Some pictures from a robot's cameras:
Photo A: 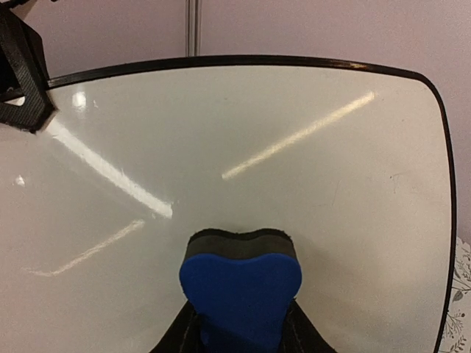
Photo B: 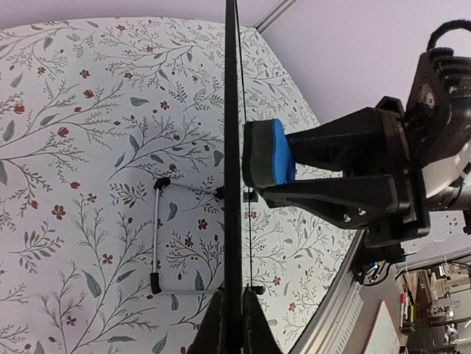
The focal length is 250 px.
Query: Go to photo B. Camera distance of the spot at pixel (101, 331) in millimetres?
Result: 216 mm
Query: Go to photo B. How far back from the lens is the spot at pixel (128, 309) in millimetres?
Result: 247 mm
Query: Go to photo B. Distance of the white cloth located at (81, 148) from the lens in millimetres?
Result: 284 mm
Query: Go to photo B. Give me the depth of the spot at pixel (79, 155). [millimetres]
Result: 278 mm
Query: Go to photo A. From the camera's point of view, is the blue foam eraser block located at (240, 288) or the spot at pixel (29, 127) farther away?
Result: the spot at pixel (29, 127)
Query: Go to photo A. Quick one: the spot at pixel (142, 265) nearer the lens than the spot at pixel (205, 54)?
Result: yes
